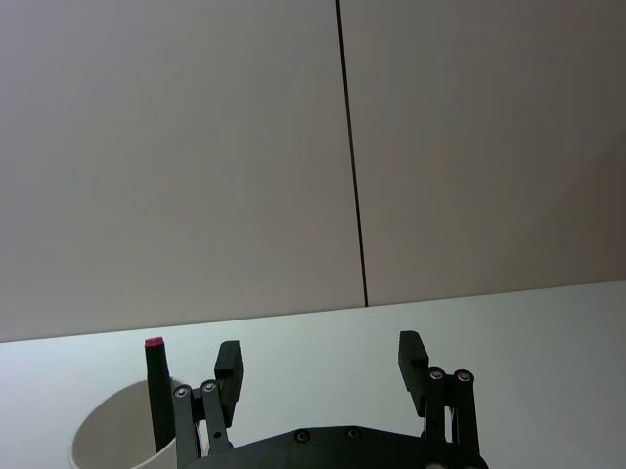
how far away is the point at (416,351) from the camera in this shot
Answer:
16 centimeters
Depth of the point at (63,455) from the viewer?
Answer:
41 centimeters
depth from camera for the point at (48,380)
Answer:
52 centimeters
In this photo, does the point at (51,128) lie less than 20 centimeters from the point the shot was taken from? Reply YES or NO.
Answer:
NO
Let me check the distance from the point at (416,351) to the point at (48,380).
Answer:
56 centimeters
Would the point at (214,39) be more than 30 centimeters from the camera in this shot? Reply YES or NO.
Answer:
YES
